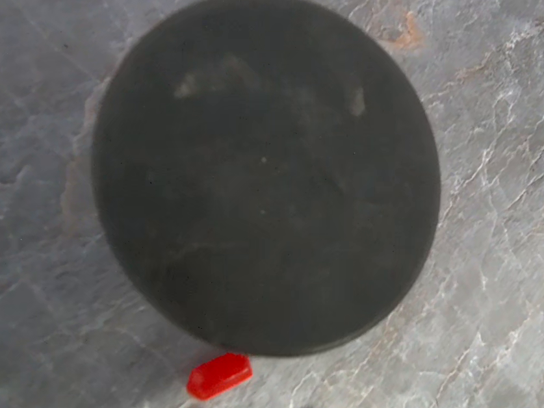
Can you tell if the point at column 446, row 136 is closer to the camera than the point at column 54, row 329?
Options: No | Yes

No

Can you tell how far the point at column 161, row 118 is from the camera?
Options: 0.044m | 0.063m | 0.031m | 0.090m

0.090m

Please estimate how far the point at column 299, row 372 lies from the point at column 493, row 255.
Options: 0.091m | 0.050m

0.091m

